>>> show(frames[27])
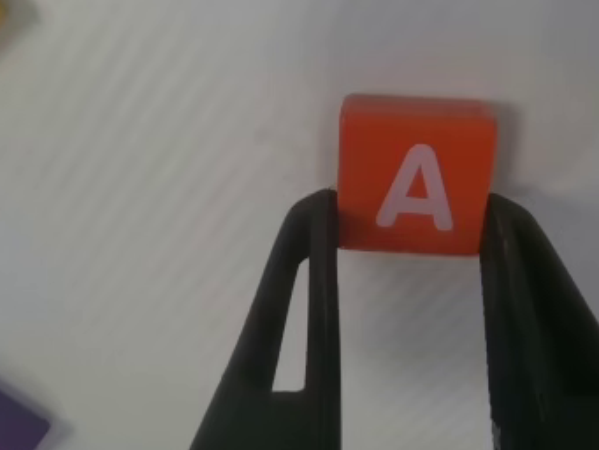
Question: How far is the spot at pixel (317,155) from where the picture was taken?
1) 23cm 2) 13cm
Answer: 2

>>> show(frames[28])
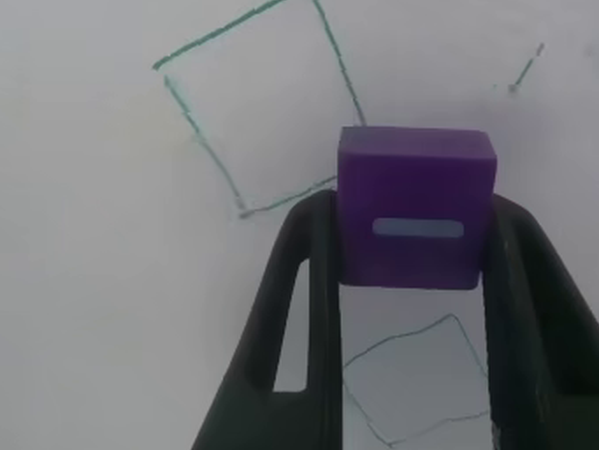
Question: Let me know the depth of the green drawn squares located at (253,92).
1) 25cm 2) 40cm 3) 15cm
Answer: 3

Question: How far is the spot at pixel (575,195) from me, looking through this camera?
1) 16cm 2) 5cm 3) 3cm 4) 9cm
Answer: 1

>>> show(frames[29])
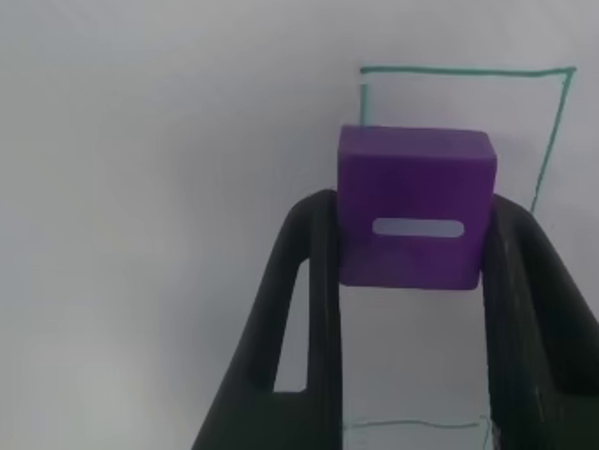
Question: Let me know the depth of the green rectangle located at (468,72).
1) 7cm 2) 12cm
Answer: 2

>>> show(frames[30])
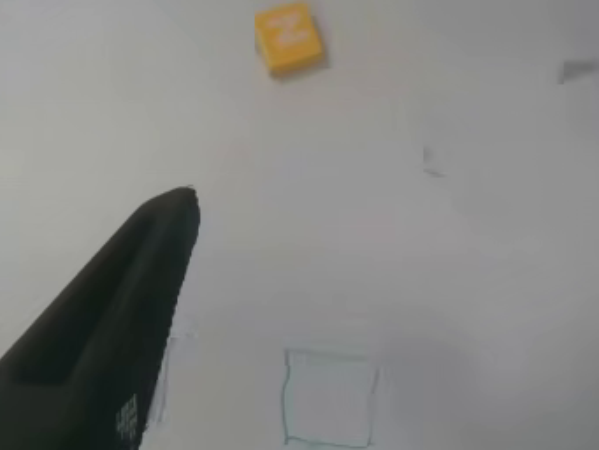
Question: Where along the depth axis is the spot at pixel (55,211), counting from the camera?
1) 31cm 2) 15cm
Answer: 1

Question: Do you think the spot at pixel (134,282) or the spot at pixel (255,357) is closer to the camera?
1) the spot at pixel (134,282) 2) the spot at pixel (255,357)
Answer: 1

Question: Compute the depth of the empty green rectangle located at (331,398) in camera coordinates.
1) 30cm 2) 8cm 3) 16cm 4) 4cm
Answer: 1

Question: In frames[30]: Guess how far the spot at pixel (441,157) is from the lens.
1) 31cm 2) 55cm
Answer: 1

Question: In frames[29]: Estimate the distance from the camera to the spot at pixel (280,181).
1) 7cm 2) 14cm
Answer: 2

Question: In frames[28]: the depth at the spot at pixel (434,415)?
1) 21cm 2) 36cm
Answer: 1

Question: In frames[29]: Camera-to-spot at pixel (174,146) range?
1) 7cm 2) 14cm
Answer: 2

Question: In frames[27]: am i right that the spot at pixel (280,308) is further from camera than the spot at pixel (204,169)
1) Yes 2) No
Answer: 2

